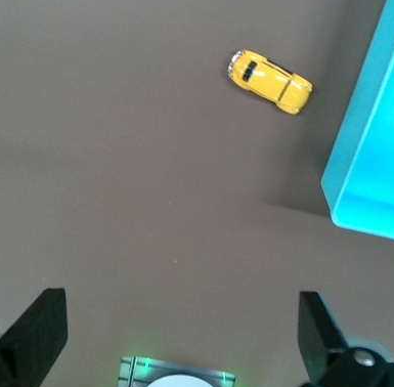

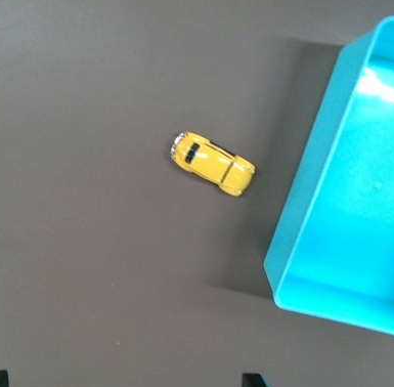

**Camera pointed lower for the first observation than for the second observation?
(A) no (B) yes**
B

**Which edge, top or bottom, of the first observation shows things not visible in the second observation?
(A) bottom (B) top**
A

